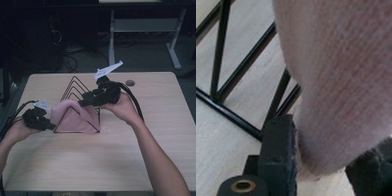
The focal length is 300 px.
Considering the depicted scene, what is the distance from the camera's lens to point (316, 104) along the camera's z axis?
68 millimetres

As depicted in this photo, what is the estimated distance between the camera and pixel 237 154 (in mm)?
150

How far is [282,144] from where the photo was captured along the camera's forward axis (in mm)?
84

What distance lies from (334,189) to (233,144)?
0.057 meters

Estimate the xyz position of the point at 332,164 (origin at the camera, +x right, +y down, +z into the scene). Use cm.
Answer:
(1.2, 2.0, 8.7)

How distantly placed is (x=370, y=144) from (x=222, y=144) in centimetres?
9.9

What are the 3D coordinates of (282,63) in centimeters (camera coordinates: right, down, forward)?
(-0.6, -1.9, 16.6)

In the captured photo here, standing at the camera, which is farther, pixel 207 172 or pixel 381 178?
pixel 207 172

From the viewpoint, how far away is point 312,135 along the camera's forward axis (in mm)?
81

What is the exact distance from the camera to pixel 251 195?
0.066m

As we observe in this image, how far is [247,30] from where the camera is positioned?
171 millimetres

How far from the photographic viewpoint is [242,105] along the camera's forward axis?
158mm

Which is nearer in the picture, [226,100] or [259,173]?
[259,173]

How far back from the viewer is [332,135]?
72 mm

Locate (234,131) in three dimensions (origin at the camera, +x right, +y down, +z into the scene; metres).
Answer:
(-0.031, 0.018, 0.153)

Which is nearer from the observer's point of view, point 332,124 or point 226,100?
point 332,124

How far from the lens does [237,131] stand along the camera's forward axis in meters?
0.153

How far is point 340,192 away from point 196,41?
0.113 metres

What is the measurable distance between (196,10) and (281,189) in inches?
5.24
